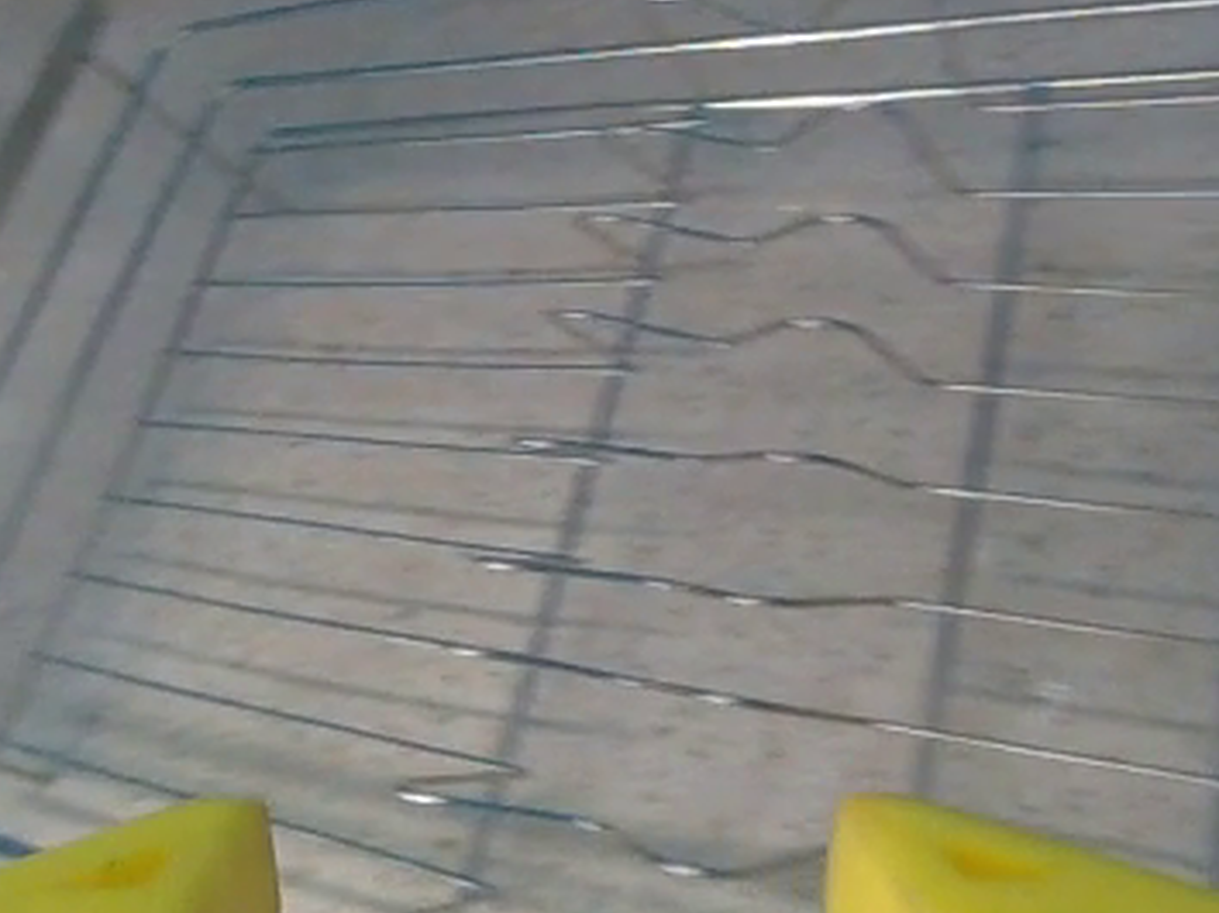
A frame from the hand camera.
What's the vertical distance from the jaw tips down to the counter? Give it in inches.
Approx. 10.1 in
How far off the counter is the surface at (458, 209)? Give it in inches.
Approx. 0.0 in
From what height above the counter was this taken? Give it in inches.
Approx. 13.6 in
